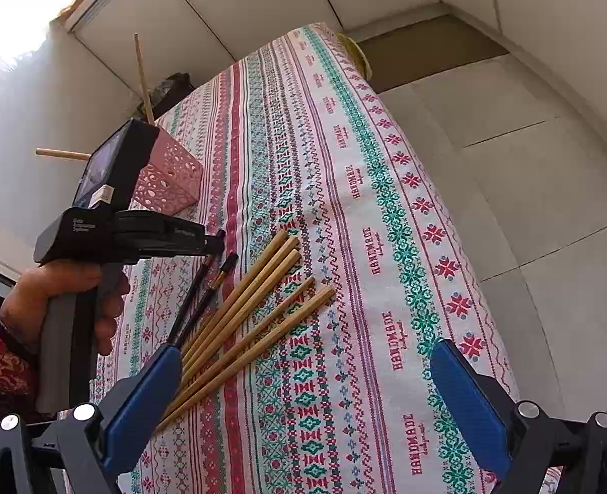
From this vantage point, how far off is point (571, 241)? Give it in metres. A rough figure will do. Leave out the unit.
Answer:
0.40
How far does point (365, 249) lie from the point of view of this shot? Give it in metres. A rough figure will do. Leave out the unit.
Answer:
0.23
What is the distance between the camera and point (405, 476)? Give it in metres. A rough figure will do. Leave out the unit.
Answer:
0.14
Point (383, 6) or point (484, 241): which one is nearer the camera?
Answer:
point (484, 241)
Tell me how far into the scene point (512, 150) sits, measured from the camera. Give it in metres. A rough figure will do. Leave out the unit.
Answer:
0.53
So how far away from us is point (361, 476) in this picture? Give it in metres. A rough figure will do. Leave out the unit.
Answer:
0.15
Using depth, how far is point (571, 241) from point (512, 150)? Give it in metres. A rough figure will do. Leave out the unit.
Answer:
0.24
